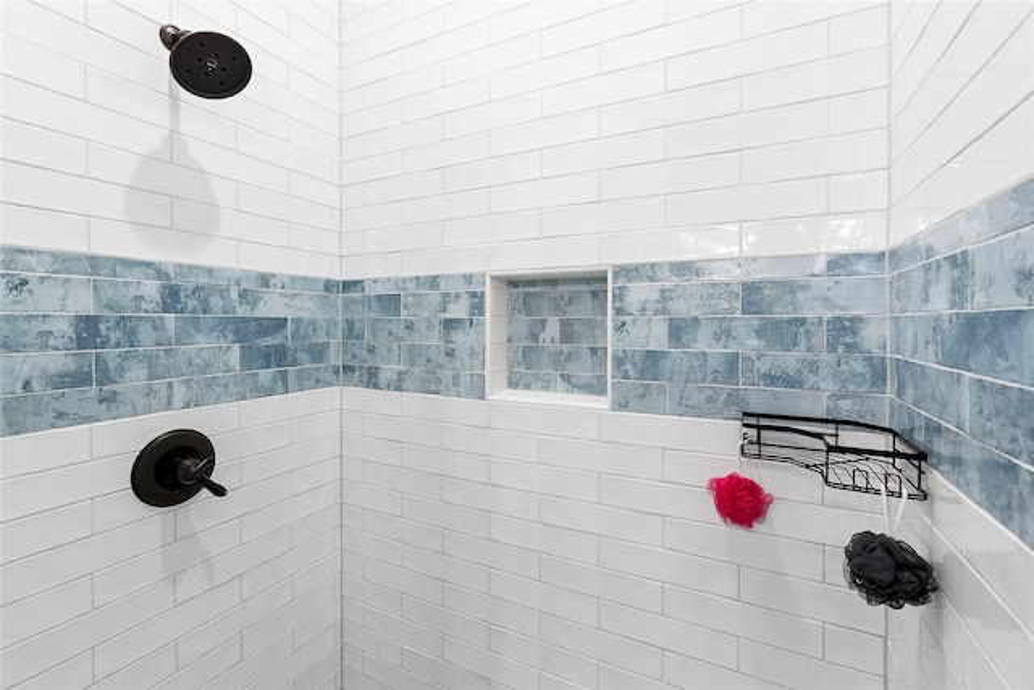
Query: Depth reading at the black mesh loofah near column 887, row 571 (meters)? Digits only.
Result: 0.768
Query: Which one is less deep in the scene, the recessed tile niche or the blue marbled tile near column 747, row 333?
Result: blue marbled tile
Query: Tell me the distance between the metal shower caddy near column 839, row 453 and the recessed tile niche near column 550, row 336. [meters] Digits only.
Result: 0.651
